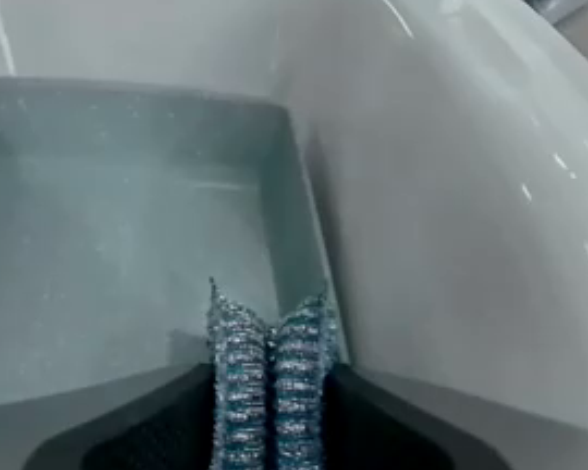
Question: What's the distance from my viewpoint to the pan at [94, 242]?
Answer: 13.5 centimeters

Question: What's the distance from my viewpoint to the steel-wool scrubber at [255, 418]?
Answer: 8.0 centimeters

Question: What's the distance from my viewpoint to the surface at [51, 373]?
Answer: 10.9 centimeters

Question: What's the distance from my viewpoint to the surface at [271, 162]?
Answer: 16.6 centimeters

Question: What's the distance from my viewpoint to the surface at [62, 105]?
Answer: 12.1 centimeters

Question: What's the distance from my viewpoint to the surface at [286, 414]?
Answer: 8.0 centimeters

